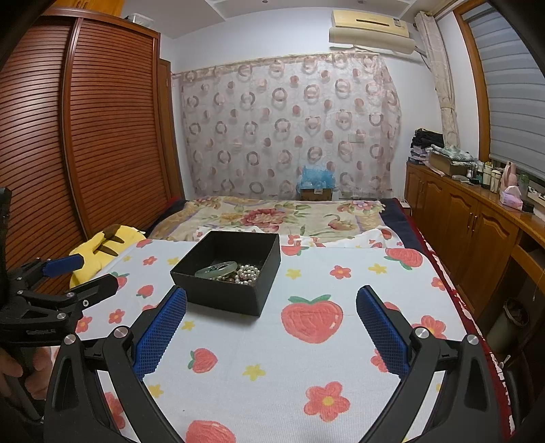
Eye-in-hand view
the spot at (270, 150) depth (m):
2.0
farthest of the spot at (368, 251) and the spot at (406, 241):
spot at (406, 241)
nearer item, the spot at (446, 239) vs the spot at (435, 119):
spot at (446, 239)
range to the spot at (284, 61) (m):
1.6
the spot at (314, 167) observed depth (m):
2.0
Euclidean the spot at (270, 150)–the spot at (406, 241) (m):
1.6
